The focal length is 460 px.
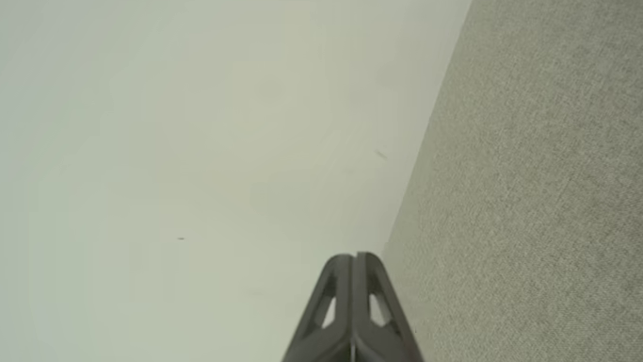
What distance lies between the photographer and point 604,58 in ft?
0.715

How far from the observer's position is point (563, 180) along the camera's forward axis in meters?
0.226

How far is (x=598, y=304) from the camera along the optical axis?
184 mm

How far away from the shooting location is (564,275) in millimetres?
208

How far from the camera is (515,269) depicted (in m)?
0.248

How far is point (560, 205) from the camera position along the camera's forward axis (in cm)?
22.3

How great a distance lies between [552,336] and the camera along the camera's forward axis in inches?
8.10

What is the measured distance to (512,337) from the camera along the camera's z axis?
237 mm
